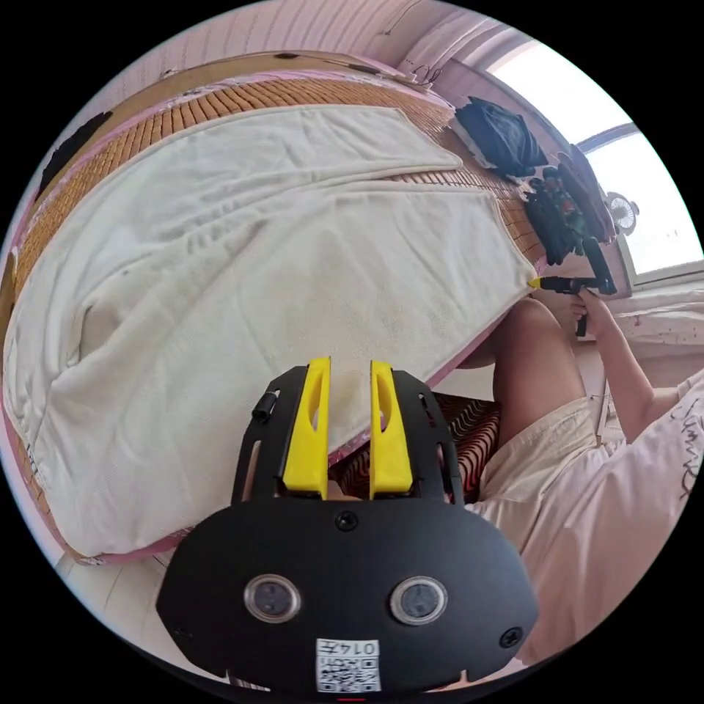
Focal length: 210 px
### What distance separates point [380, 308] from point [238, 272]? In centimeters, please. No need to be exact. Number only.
15

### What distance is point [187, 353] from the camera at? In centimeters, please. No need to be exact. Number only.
15

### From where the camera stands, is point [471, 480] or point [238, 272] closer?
point [238, 272]

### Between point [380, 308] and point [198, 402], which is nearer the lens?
point [198, 402]

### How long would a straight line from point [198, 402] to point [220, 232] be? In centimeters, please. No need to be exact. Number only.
16

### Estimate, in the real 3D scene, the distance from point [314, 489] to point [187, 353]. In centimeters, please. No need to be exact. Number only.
17

